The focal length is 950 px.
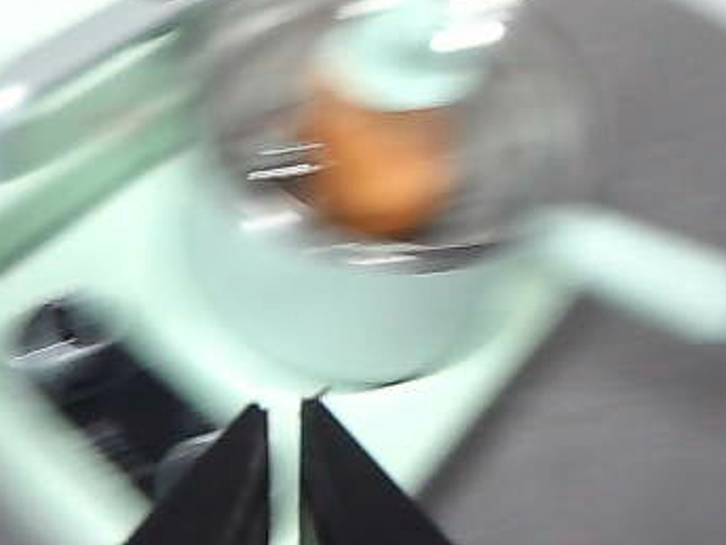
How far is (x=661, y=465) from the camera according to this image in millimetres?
466

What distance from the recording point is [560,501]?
0.443 m

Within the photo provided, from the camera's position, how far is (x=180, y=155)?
354 mm

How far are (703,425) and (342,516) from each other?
0.430 metres

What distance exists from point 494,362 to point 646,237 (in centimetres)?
8.1

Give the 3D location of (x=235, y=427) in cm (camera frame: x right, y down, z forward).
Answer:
(-1.5, 1.8, 11.1)

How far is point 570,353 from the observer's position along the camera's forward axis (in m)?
0.493

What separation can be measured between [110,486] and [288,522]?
6.6 centimetres

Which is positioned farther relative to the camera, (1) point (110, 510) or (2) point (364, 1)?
(2) point (364, 1)

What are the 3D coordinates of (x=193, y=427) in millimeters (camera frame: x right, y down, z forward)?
(-64, 59, 362)

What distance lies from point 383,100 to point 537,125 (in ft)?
0.247

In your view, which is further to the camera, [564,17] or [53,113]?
[564,17]

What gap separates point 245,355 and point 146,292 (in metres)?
0.051

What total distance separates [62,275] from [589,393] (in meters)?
0.259

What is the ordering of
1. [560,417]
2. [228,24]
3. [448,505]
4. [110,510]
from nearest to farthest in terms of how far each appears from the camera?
[110,510], [228,24], [448,505], [560,417]

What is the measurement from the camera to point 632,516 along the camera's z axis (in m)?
0.447

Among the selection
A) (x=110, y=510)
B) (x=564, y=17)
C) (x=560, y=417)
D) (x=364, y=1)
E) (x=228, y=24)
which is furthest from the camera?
(x=564, y=17)

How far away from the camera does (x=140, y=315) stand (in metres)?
0.388

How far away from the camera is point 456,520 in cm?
42.7

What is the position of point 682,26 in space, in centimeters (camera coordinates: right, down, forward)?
(22.3, -17.3, 68.0)

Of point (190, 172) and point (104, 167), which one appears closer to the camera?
point (190, 172)

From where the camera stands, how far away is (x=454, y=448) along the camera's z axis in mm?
447

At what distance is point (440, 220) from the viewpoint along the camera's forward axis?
1.190 feet
